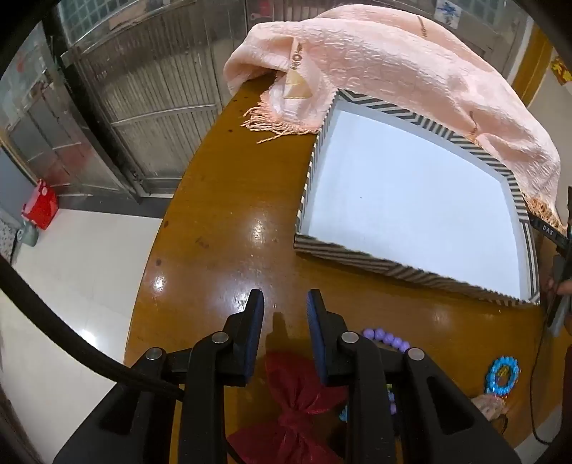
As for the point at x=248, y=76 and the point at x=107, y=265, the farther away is the point at x=107, y=265.
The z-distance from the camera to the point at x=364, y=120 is 259 millimetres.
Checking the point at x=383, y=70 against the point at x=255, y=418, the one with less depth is the point at x=255, y=418.
